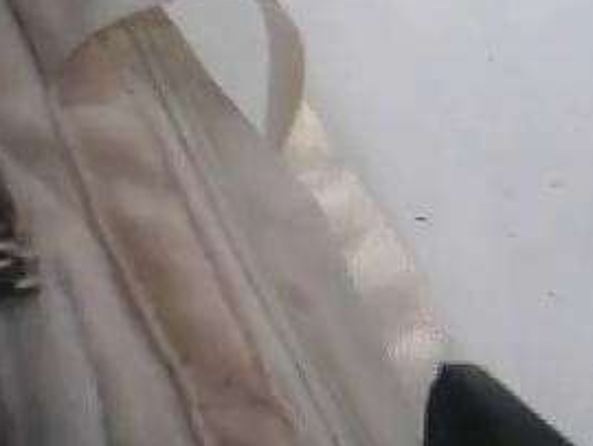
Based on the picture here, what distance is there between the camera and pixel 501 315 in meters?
0.283

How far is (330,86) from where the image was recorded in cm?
32.5

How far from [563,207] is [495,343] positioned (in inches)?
1.73

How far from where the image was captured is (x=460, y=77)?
12.67 inches

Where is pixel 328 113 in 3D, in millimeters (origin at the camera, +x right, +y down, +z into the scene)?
(9, -32, 320)

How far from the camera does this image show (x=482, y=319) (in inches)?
11.14

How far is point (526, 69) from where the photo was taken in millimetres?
320

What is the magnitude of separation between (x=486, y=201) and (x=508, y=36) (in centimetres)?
5.7

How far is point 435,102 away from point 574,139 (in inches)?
1.53

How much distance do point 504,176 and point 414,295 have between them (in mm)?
47

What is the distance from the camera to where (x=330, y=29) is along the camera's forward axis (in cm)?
33.7

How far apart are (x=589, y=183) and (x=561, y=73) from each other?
0.120 ft

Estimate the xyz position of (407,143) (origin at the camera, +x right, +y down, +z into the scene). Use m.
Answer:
(0.031, -0.023, 0.312)

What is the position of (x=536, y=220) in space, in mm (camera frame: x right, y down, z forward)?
(63, -1, 297)

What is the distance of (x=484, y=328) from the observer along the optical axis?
282 mm

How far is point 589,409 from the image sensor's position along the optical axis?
0.270 meters

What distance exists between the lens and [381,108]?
319mm

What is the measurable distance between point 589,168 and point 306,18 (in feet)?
0.319
